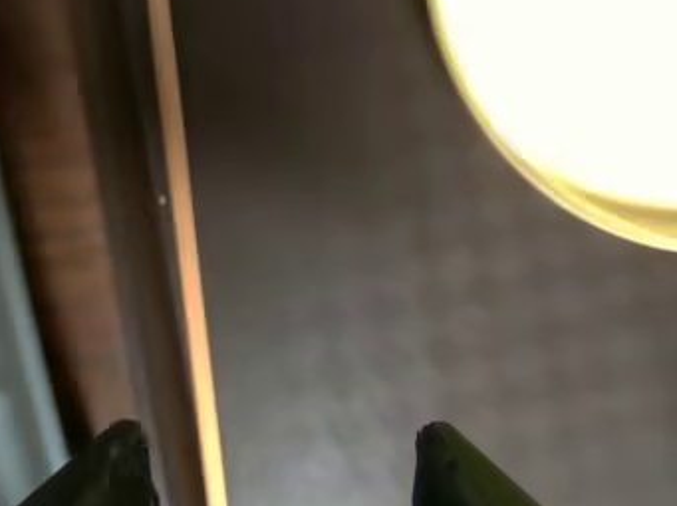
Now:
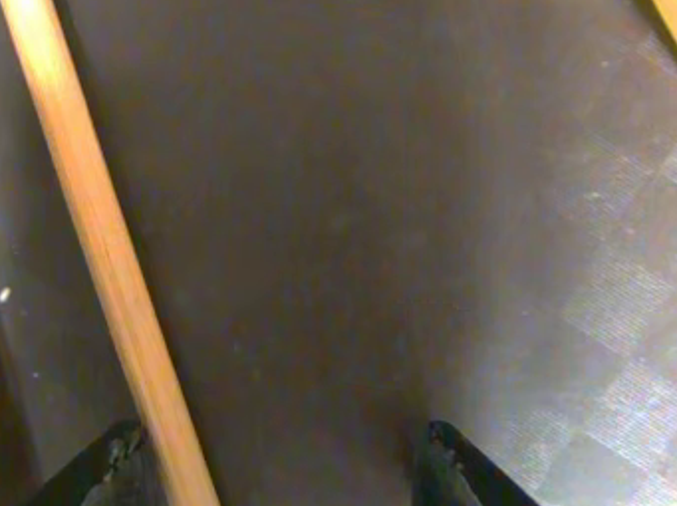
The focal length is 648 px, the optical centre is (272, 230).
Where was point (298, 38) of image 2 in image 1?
[304, 91]
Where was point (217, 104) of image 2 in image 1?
[266, 118]
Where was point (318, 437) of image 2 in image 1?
[306, 277]
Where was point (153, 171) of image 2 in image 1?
[234, 147]
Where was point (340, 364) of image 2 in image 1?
[317, 241]
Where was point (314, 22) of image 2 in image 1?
[311, 85]
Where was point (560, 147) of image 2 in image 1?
[418, 147]
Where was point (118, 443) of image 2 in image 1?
on the gripper
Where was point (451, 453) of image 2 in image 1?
on the gripper
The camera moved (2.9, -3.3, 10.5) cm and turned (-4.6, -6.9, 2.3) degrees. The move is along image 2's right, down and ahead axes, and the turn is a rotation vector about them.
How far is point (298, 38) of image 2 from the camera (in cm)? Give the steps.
Same point in image 1: (304, 91)
Lens distortion: small
Without the rotation = (304, 91) rotated by (4.6, 6.9, -2.3) degrees = (378, 30)
Parallax in x = 378 - 298 = 80 px
Pixels from centre = 378 - 272 = 106 px
Depth = (focal length * move right - pixels from centre * move ahead) / parallax = (648 * 2.9 - 106 * 10.5) / 80 = (1879.2 - 1113) / 80 = 766.2 / 80 = 9.6 cm
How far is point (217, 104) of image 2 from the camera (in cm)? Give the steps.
Same point in image 1: (266, 118)
Lens distortion: small
Without the rotation = (266, 118) rotated by (4.6, 6.9, -2.3) degrees = (339, 61)
Parallax in x = 339 - 217 = 122 px
Pixels from centre = 339 - 272 = 67 px
Depth = (focal length * move right - pixels from centre * move ahead) / parallax = (648 * 2.9 - 67 * 10.5) / 122 = (1879.2 - 703.5) / 122 = 1175.7 / 122 = 9.6 cm
